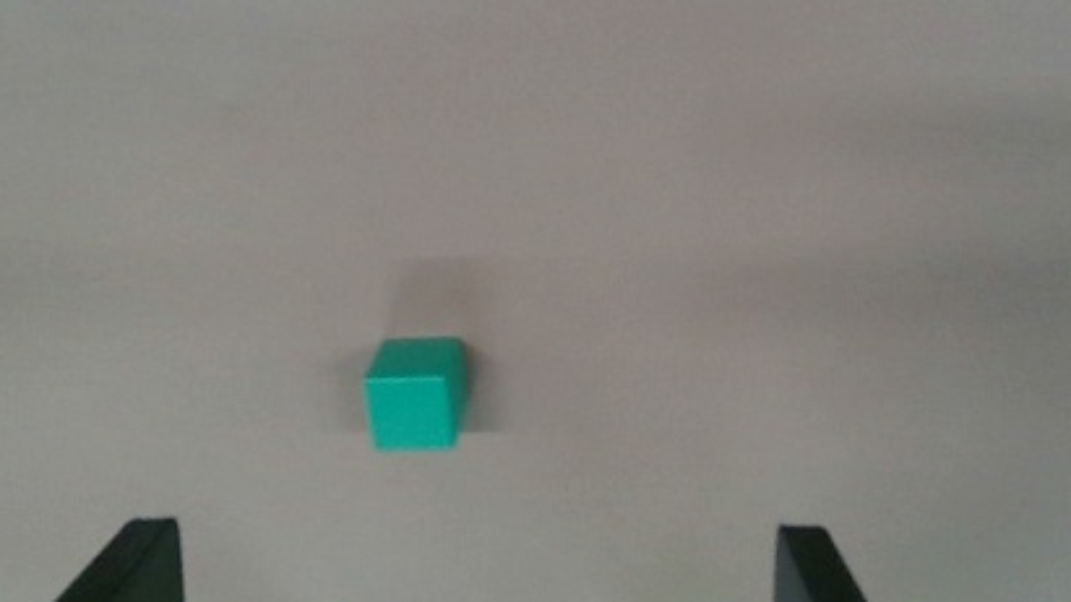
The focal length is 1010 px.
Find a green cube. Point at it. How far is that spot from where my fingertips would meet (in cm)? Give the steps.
Where the fingertips would meet: pixel (490, 551), depth ~ 16.4 cm
Green cube: pixel (420, 376), depth ~ 58.5 cm
Ahead = object depth - fingertip depth = 58.5 - 16.4 = 42.1 cm
Right of the fingertips ~ -6.8 cm
Down from the fingertips ~ 5.2 cm
Total distance = sqrt(ahead**2 + right**2 + down**2) = sqrt(42.1**2 + (-6.8)**2 + 5.2**2) = 43.0 cm
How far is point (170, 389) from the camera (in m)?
0.650
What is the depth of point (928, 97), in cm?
56.0
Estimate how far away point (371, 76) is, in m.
0.577
